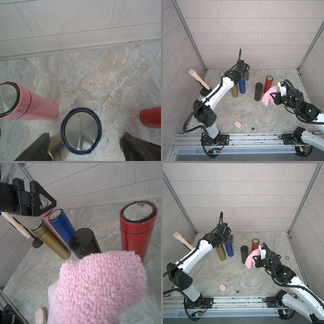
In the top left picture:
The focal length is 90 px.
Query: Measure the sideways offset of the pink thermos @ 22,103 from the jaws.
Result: left 11.3 cm
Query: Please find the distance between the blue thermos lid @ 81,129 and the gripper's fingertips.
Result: about 4.2 cm
